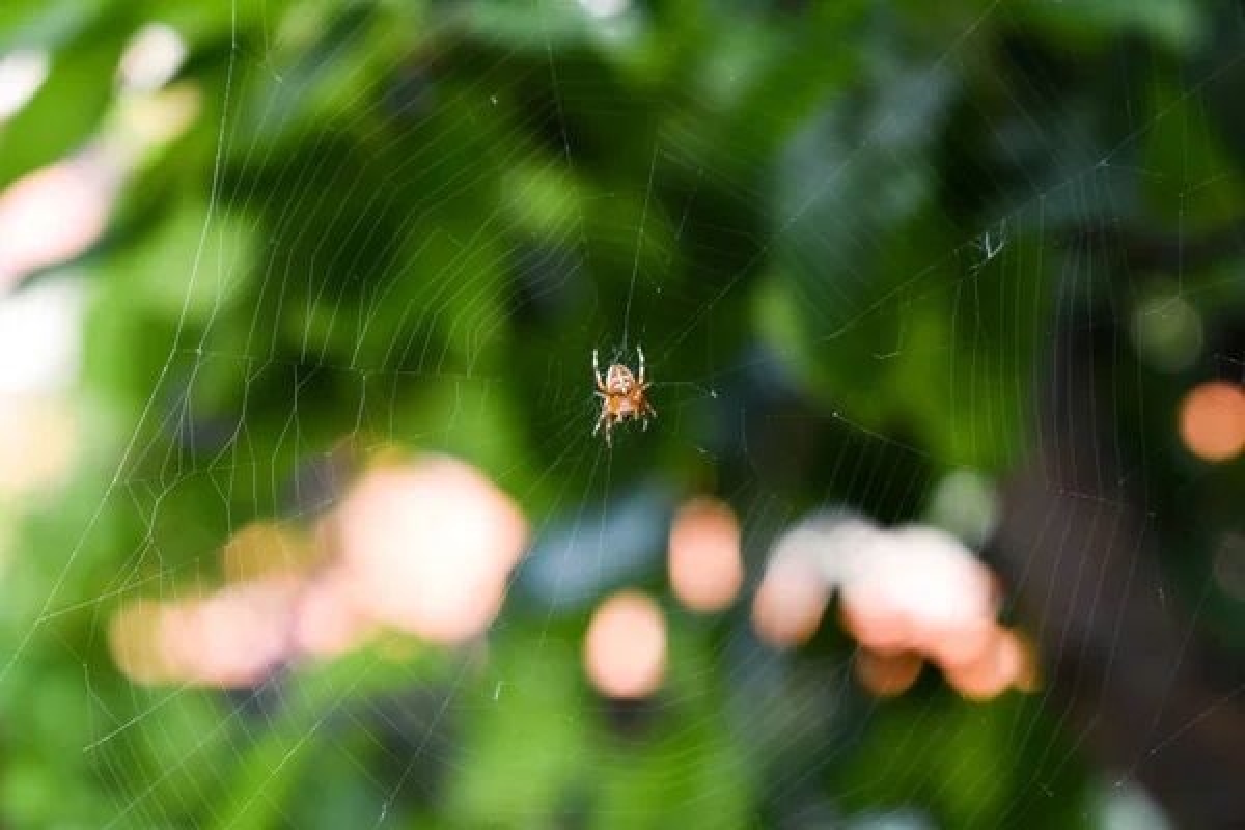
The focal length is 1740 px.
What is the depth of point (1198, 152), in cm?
23.4
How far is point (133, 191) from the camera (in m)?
0.23
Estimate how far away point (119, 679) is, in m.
0.24
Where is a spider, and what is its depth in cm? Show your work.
Pixel: (621, 395)
Edges: (613, 445), (619, 364)
Span in pixels = √((619 − 613)² + (445 − 364)²) = 81 px
True span ≈ 1.5 cm
Depth = focal length × true span ÷ span in pixels = 1740 × 1.5 ÷ 81 = 32.2 cm
